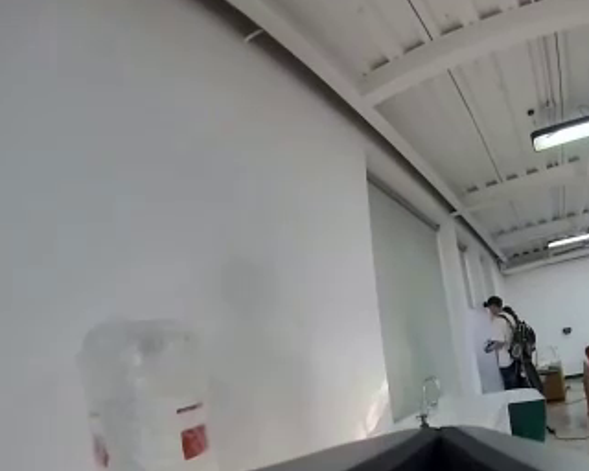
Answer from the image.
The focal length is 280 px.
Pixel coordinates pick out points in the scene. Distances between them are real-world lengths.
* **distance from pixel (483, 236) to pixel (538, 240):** 115 centimetres.
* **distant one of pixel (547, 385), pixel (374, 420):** Pixel (547, 385).
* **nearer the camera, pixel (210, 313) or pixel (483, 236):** Pixel (210, 313).
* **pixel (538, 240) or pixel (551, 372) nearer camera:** Pixel (551, 372).
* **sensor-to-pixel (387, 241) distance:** 205 centimetres.
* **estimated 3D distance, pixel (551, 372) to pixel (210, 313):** 441 centimetres.
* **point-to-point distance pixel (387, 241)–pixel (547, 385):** 347 centimetres.
